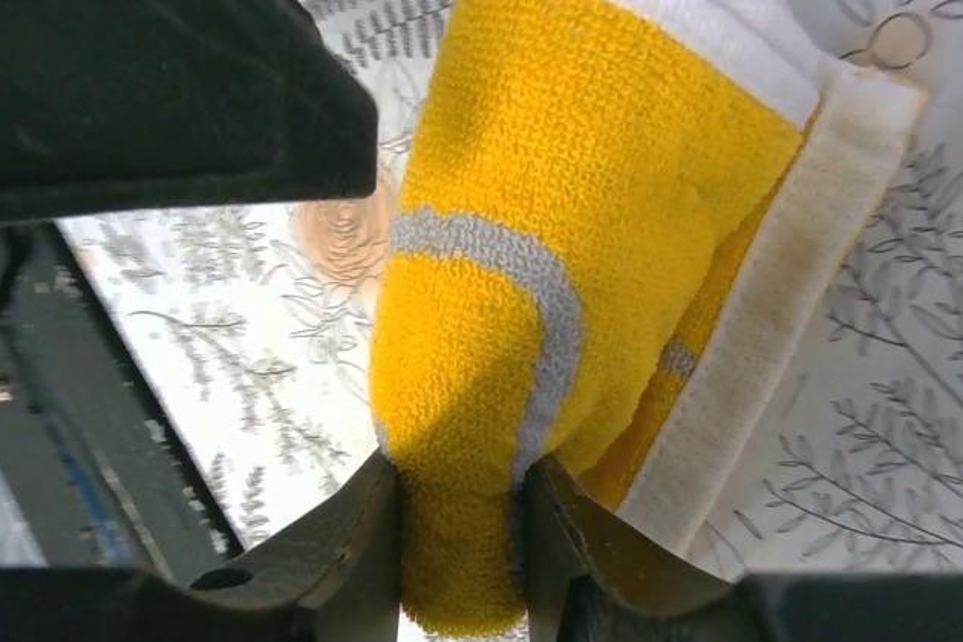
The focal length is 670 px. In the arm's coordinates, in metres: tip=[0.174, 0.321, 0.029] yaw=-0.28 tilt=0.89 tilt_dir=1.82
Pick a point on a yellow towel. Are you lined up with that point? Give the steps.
Yellow towel: pixel (613, 138)
Where the gripper would land if it went straight down: (519, 430)
Gap right in the image ≈ 0.042 m
Gap up in the image ≈ 0.059 m
Image right, in the arm's axes = (cos(yaw), sin(yaw)) = (cos(-0.28), sin(-0.28)) = (0.961, -0.276)
Image up, in the arm's axes = (-sin(yaw), cos(yaw)) = (0.276, 0.961)
Move = gap right × image right + gap up × image up = 0.042 × (0.961, -0.276) + 0.059 × (0.276, 0.961) = (0.057, 0.045) m
New position = tip + move = (0.174, 0.321) + (0.057, 0.045) = (0.231, 0.366) m
Distance to move = √(0.057² + 0.045²) = 0.073 m
Lined up (within 0.02 m)? 0.073 ≥ 0.02, so no
